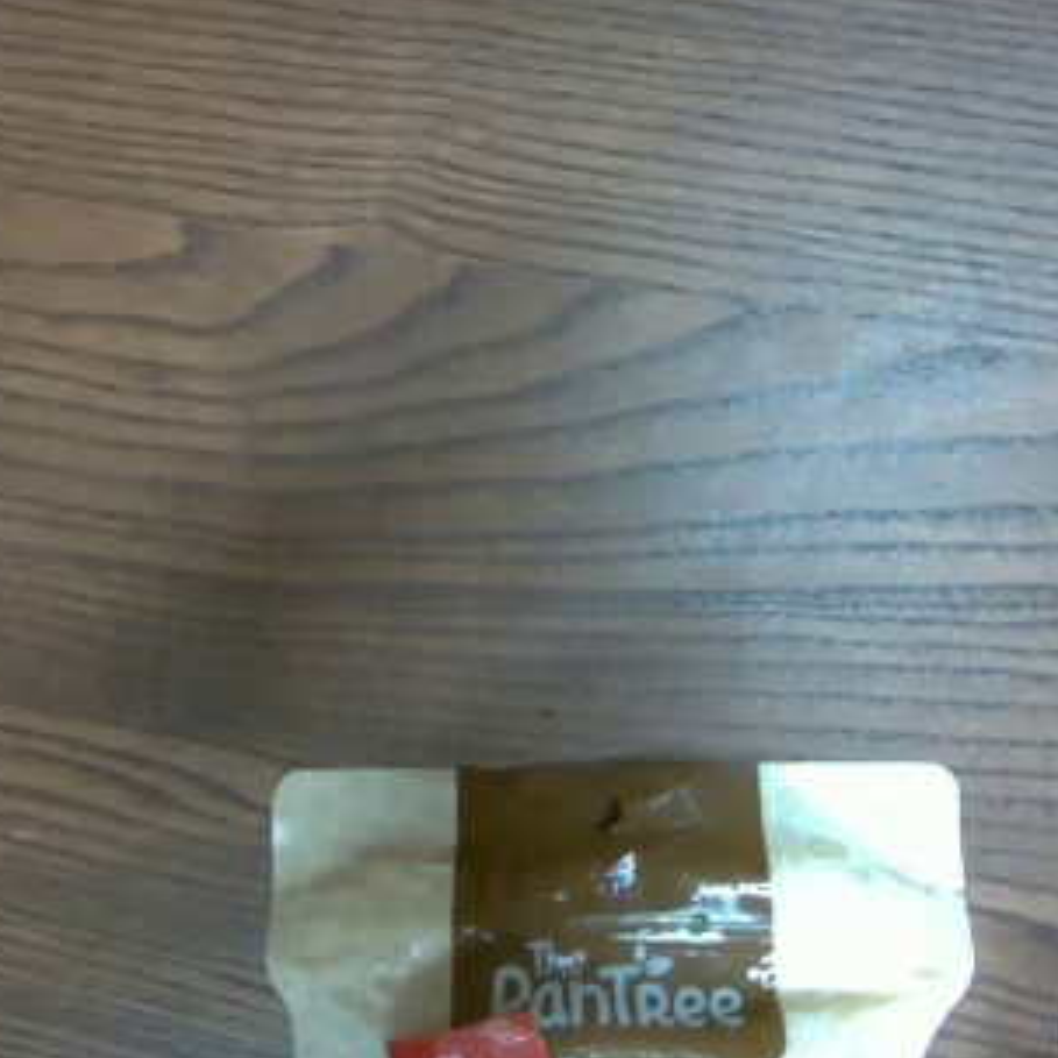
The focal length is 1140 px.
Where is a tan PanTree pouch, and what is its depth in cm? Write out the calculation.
Position in the image: (686, 906)
Opposite edges: (270, 970), (968, 970)
Size in pixels = 968 - 270 = 698 px
Real size ≈ 15.5 cm
Distance from the camera = focal length · real size / size in pixels = 1140 · 15.5 / 698 = 25.3 cm
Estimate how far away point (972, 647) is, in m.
0.25
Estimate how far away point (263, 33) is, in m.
0.26
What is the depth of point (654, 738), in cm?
26.2
